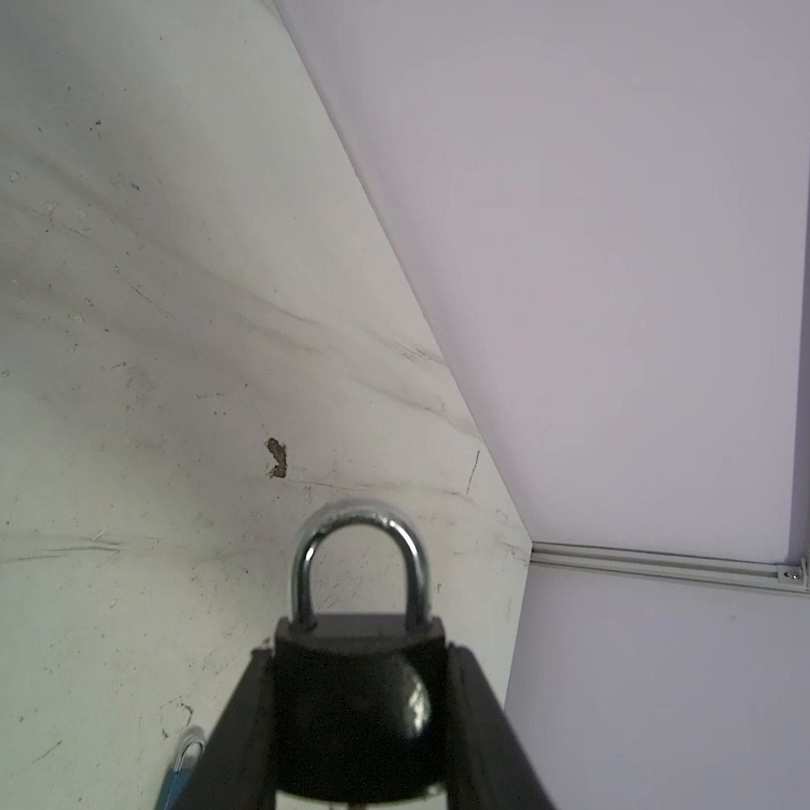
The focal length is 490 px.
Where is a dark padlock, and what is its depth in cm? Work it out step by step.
Pixel: (359, 665)
Endpoints: (274, 651), (447, 651)
Size in pixels = 447 - 274 = 173 px
Actual size: about 3.1 cm
Distance = focal length * actual size / size in pixels = 490 * 3.1 / 173 = 8.8 cm
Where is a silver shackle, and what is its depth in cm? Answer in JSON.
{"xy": [359, 511], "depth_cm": 8.8}
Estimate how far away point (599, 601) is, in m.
0.81
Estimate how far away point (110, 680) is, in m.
0.27
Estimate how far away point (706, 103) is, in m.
0.37
